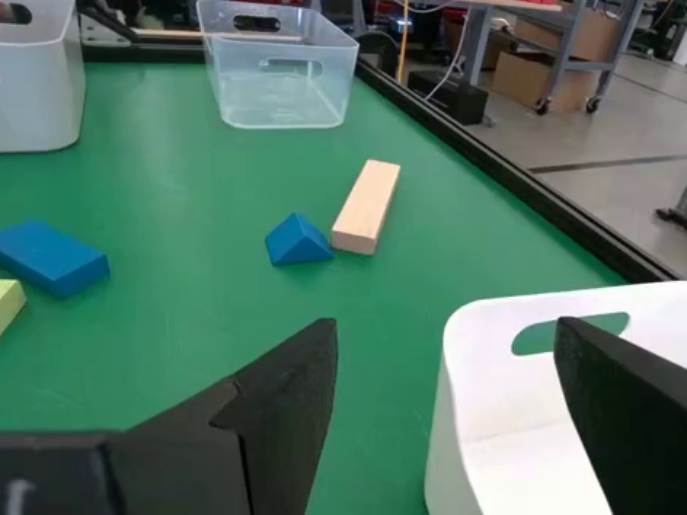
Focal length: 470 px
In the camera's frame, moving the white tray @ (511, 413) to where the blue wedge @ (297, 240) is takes 11.3 centimeters left, 8.0 centimeters up and 7.7 centimeters forward.
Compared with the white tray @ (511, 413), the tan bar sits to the left in the photo.
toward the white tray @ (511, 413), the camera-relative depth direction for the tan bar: closer
